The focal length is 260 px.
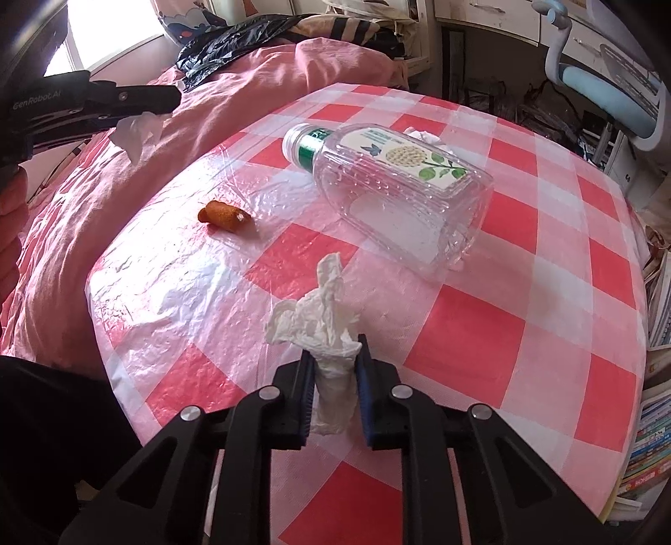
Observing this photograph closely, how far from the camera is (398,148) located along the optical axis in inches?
5.03

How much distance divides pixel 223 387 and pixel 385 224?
12.7 cm

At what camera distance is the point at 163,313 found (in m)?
0.156

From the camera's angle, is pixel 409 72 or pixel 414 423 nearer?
pixel 414 423

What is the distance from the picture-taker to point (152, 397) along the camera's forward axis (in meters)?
0.121

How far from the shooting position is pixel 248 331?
0.141m

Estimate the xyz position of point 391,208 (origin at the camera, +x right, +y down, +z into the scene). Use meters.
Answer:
(0.028, -0.036, 0.124)

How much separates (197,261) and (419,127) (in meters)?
0.264

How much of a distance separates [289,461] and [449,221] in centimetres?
13.3

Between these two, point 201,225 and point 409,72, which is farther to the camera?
point 409,72

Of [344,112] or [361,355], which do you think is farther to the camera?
[344,112]

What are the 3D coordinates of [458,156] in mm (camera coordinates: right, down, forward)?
(117, -119, 205)

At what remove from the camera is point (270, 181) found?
21.9cm

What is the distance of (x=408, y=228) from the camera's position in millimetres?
123

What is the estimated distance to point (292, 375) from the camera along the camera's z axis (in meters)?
0.089

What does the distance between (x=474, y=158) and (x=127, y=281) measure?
1.129 ft

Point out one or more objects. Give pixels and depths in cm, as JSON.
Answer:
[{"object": "orange scrap", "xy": [223, 216], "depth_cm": 17.6}, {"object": "empty bottle", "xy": [390, 184], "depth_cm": 11.5}, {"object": "crumpled tissue", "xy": [319, 326], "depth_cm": 10.4}]

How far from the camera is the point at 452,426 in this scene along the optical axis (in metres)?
0.064
